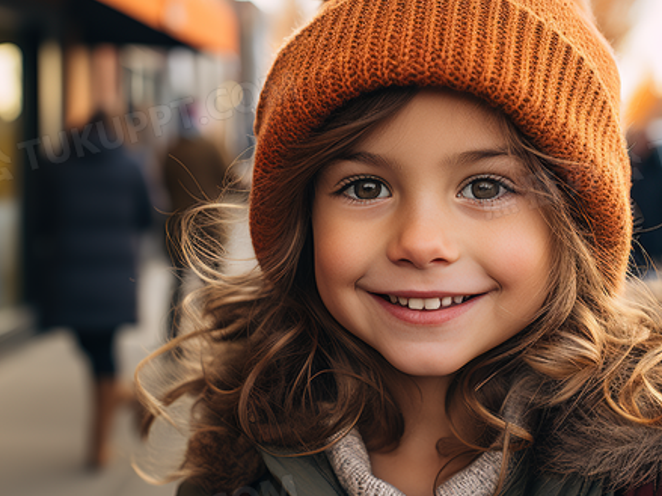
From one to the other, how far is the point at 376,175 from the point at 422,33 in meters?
0.24

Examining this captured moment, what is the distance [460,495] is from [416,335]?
29 centimetres

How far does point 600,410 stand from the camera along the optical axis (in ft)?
4.97

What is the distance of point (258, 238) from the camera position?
1784 mm

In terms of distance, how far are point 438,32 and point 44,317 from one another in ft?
13.8

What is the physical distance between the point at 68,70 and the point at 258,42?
568 inches

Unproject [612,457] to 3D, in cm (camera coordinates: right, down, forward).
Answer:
(45, 33, 142)

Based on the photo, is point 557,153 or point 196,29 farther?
point 196,29

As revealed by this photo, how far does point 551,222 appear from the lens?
1.54 metres

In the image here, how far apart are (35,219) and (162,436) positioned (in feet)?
11.6

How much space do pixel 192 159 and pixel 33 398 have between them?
2.12 meters

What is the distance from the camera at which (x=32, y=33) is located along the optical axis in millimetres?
9216

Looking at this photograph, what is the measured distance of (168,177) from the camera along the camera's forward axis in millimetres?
7450

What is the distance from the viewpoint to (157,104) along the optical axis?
16.0m

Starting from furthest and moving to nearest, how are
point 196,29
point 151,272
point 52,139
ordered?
point 151,272, point 196,29, point 52,139

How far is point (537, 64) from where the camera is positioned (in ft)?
4.98

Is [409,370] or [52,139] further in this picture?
[52,139]

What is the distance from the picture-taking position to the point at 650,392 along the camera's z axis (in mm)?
1488

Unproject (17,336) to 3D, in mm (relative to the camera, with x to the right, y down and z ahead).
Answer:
(-2849, 812, 8449)

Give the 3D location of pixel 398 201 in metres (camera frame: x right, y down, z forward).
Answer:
(0.11, -0.08, 1.49)

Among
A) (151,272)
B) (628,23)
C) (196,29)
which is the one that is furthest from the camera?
(628,23)

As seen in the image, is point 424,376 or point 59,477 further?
point 59,477

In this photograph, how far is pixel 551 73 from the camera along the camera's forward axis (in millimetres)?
1533
